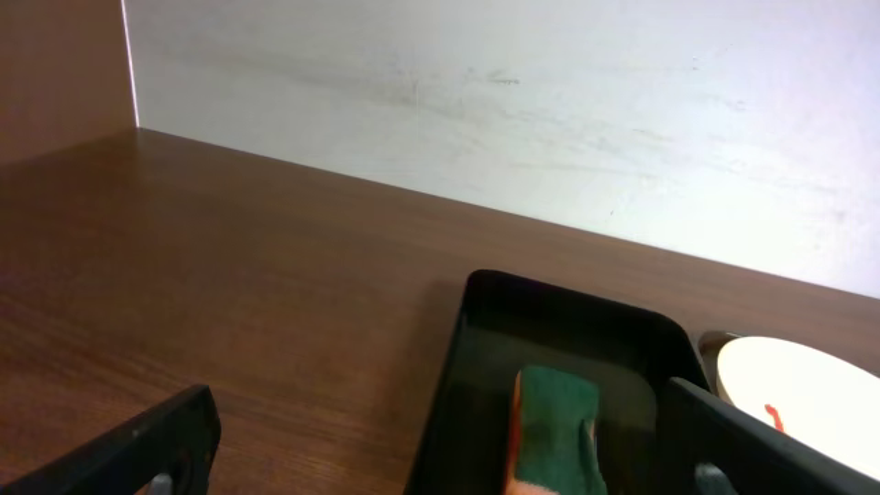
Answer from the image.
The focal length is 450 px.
| remaining stroke from fingertips to the sponge | 11.3 centimeters |
| remaining stroke from fingertips to the black tray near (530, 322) | 26.7 centimeters |
| Image up/down needed from the gripper's centerline for the sponge | down |
| fingertip-to-black tray lateral offset | right 8.0 centimeters |
| sideways move to the sponge | right 6.5 centimeters |
